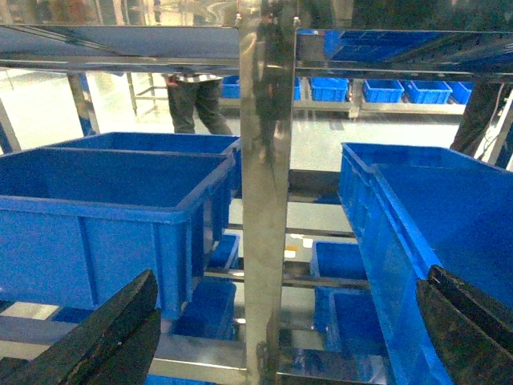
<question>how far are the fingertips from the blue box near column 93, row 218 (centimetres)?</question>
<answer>37.4 cm</answer>
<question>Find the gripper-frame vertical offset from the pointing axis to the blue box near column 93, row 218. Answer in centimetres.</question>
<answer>15.3 cm down</answer>
